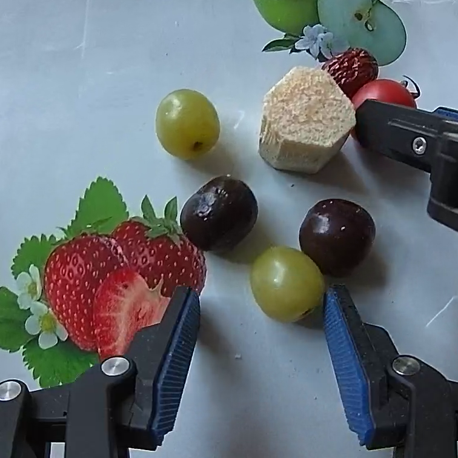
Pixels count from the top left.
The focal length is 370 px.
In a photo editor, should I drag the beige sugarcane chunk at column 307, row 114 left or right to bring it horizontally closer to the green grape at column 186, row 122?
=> Left.
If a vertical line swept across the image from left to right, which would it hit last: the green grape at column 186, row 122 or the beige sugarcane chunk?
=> The beige sugarcane chunk.
